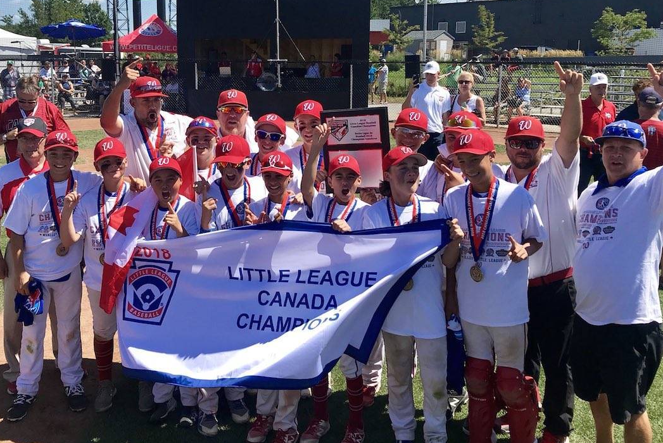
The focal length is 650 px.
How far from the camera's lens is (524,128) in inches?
182

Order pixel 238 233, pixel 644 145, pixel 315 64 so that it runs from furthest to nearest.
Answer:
pixel 315 64 > pixel 238 233 > pixel 644 145

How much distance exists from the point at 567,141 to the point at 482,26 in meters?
58.9

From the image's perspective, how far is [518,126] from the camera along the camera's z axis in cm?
465

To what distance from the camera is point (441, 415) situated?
4.69 m

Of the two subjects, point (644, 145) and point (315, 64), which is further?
point (315, 64)

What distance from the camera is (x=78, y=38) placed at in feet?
141

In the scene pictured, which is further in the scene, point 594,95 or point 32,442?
point 594,95

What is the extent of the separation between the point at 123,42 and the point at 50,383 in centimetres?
2822

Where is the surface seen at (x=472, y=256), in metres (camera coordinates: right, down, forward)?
(0.99, 0.25, 4.56)

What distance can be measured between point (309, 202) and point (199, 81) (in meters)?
22.7

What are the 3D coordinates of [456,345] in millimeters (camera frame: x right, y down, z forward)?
(961, 958, 4959)

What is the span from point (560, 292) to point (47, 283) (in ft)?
14.0

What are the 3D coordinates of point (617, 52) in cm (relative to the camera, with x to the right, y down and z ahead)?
(1921, -1137, 4316)

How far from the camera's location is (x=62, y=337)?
5718 millimetres

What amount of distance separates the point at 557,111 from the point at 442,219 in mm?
23522

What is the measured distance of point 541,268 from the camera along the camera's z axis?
4.76m

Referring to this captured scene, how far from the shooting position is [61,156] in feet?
17.9

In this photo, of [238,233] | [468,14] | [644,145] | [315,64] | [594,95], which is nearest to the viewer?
[644,145]

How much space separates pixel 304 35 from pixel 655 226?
24745mm

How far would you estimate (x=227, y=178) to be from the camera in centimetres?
550

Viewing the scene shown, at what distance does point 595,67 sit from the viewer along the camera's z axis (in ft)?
70.5

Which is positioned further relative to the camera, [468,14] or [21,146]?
[468,14]
